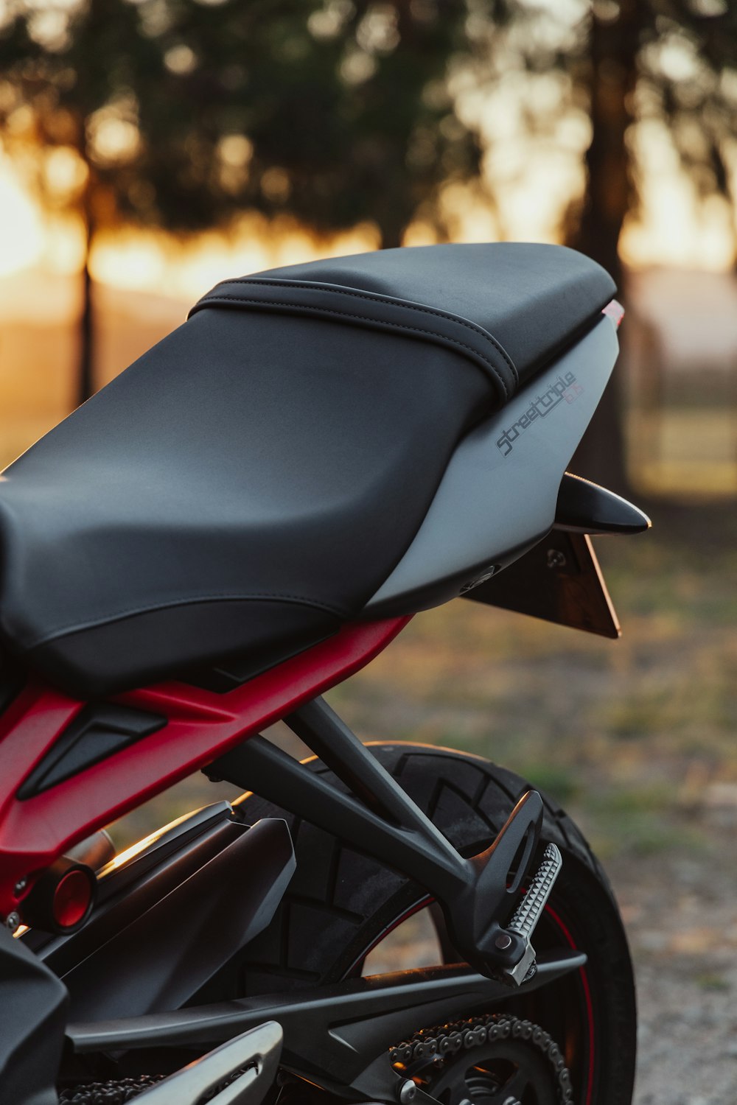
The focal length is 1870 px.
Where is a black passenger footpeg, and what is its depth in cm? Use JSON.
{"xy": [533, 913], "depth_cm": 129.8}
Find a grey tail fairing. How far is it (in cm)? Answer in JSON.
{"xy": [500, 483], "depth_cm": 130.0}
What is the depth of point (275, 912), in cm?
131.1
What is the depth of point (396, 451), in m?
1.251
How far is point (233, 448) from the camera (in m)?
1.271
